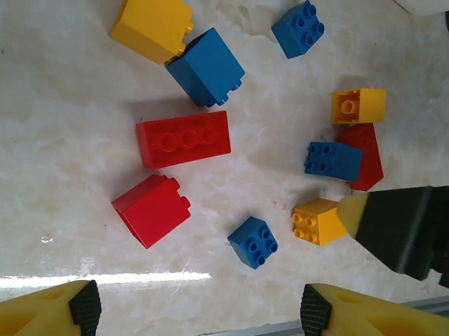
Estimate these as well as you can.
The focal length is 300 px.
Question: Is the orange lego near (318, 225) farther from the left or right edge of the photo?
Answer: Left

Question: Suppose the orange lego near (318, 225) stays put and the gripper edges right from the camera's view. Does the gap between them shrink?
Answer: Yes

